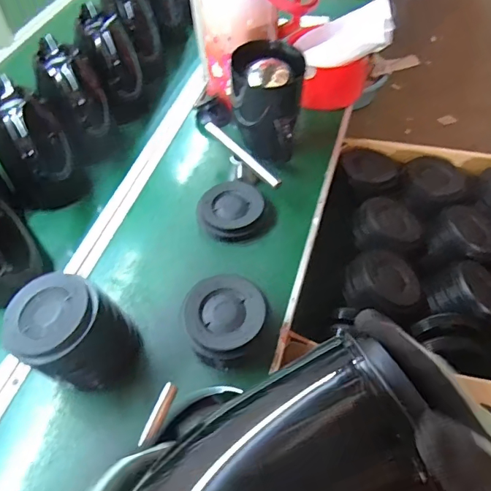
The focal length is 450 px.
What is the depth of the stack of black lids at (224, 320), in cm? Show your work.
Edge pixels: (224, 274), (224, 367)
Actual span ≈ 12.8 cm
Span in the image = 367 - 274 = 93 px
Depth = focal length * actual span / span in the image = 450 * 12.8 / 93 = 61.9 cm
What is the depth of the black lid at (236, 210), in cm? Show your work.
Edge pixels: (196, 211), (275, 211)
Actual span ≈ 13.5 cm
Span in the image = 275 - 196 = 79 px
Depth = focal length * actual span / span in the image = 450 * 13.5 / 79 = 76.9 cm
